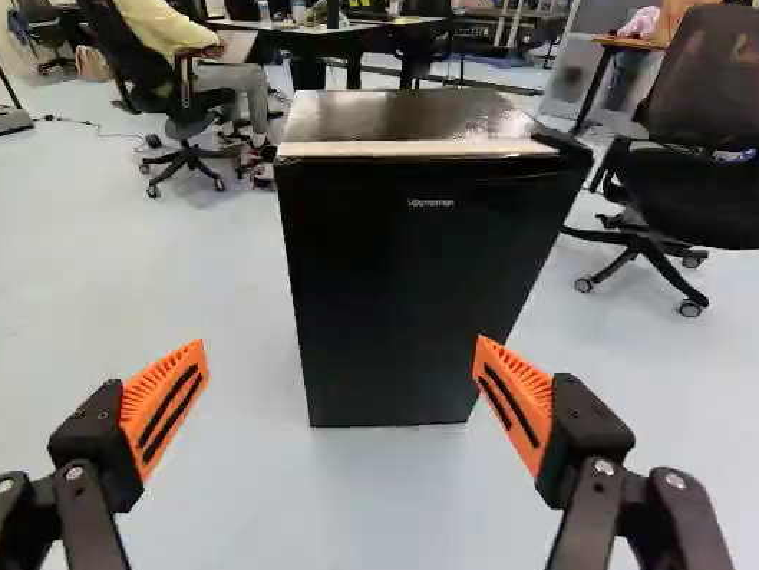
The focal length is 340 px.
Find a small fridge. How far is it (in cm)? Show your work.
Pixel: (405, 273)
Edges: (287, 259), (548, 255)
Apparent size = sqrt((548 - 287)^2 + (259 - 255)^2) = 261 px
Real size ≈ 46.1 cm
Distance = focal length * real size / apparent size = 340 * 46.1 / 261 = 60.1 cm
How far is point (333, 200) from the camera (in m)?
0.525
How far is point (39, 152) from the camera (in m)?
2.858
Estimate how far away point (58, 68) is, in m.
6.066
